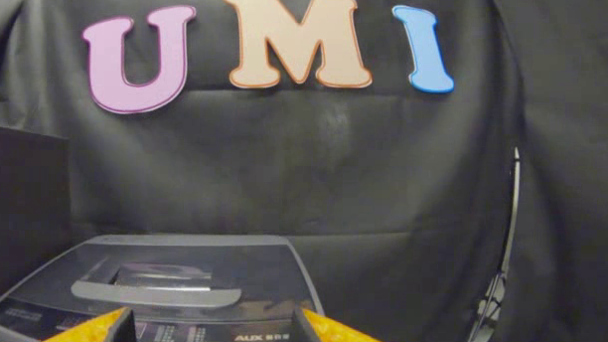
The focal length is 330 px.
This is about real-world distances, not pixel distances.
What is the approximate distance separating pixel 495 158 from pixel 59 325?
1037 millimetres

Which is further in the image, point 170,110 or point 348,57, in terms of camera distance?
point 348,57

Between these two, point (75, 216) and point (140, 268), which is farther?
point (75, 216)

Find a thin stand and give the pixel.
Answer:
(505, 263)

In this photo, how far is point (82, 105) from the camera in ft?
2.061

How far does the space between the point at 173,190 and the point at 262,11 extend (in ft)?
1.675

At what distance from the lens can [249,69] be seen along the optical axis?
662 millimetres

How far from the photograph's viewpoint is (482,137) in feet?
2.687

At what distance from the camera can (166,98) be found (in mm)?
651

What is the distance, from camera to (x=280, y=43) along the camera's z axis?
0.671 meters

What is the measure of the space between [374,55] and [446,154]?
0.331m

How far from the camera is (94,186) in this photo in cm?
64.0

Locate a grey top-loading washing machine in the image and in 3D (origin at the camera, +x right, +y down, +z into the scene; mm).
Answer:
[196, 313], at (-101, 165, 284)

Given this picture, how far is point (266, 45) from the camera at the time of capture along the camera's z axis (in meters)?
0.667

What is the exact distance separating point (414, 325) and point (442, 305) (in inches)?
4.16

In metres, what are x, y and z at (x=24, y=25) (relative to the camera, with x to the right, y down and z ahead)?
(-0.694, -0.475, 0.537)

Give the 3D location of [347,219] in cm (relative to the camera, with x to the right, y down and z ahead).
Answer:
(10.2, 12.3, 73.4)

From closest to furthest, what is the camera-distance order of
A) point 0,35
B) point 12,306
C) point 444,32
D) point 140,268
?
point 12,306 < point 140,268 < point 0,35 < point 444,32

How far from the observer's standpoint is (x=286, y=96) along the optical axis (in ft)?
2.279
